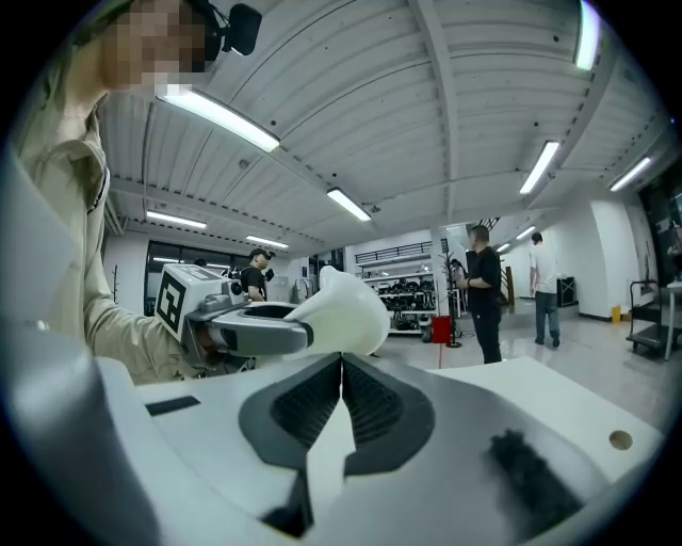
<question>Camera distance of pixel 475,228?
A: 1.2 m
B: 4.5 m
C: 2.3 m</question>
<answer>A</answer>
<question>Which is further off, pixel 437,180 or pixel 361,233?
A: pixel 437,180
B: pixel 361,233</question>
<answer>B</answer>
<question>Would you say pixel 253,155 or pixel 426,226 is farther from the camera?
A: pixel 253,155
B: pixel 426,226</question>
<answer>B</answer>
